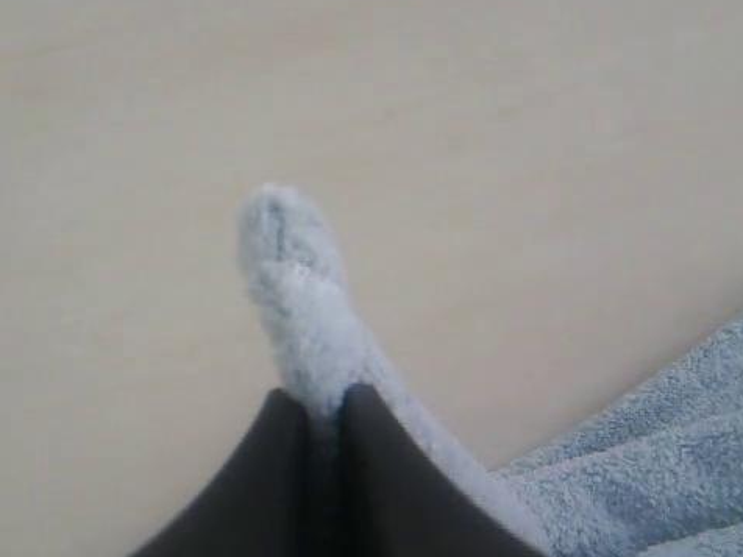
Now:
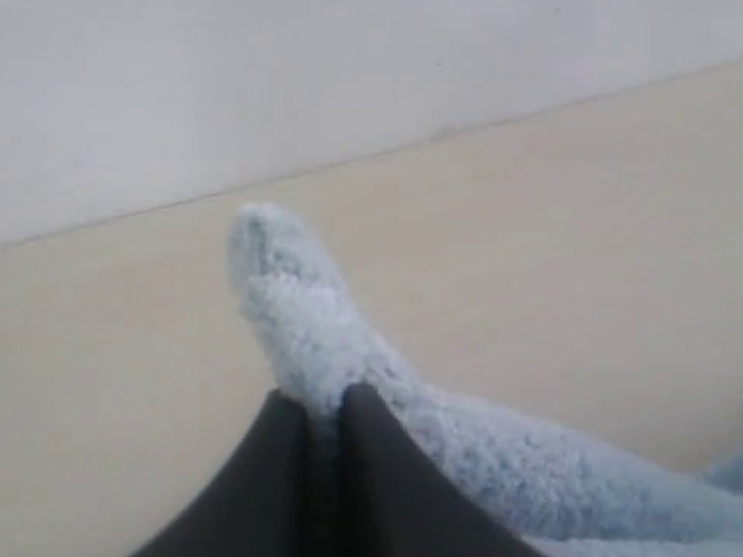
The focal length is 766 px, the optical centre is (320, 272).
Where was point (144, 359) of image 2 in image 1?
[67, 153]
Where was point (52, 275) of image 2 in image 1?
out of view
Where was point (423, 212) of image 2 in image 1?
out of view
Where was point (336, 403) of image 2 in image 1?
on the gripper
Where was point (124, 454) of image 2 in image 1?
[45, 264]
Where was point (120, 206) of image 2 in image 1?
out of view
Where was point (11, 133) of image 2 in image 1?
out of view
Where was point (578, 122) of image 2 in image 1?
out of view
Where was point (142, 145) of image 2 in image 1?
out of view
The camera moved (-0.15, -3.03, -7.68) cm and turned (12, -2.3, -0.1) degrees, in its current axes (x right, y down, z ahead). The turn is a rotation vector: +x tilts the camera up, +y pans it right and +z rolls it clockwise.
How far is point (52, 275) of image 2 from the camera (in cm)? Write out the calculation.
Match in image 1: out of view, so can't triangulate
Estimated depth ≈ 50.9 cm
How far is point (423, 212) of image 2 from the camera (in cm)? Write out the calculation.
Match in image 1: out of view, so can't triangulate
Estimated depth ≈ 53.8 cm
